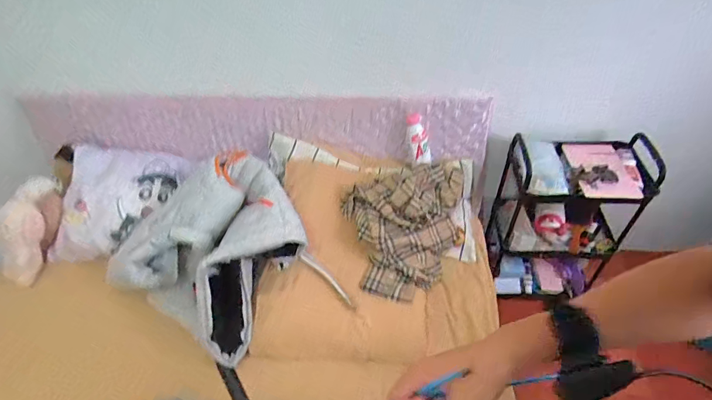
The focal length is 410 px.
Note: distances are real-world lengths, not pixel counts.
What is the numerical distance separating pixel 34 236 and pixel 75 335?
33.1 centimetres

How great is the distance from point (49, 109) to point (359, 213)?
114.9 cm

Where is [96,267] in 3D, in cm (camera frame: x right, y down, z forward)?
(-81.4, 21.2, 129.1)

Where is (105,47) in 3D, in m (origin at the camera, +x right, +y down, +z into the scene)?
(-0.743, -0.455, 1.224)

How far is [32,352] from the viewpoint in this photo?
120.5 cm

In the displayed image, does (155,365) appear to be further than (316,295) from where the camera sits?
Yes

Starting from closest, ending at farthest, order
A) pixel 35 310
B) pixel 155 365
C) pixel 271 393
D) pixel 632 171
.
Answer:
pixel 271 393 < pixel 632 171 < pixel 35 310 < pixel 155 365

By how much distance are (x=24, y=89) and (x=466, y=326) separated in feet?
5.167

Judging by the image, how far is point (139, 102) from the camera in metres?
1.309

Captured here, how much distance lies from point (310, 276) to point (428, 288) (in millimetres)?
306

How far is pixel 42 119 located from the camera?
143.6 centimetres

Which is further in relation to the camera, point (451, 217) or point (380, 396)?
point (451, 217)

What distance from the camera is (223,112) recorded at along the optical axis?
127.2cm

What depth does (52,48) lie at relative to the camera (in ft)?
4.101

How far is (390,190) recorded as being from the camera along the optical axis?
110.8 cm

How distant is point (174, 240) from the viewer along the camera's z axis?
3.524ft

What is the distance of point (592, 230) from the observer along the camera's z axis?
4.081 feet

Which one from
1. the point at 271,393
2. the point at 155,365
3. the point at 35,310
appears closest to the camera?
the point at 271,393

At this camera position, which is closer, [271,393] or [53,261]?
[271,393]

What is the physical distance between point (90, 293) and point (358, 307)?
34.84 inches

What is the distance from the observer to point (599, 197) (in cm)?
105.9

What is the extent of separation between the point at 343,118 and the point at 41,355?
44.73 inches

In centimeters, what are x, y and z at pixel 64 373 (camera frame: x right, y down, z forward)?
(-87.7, 52.4, 124.1)
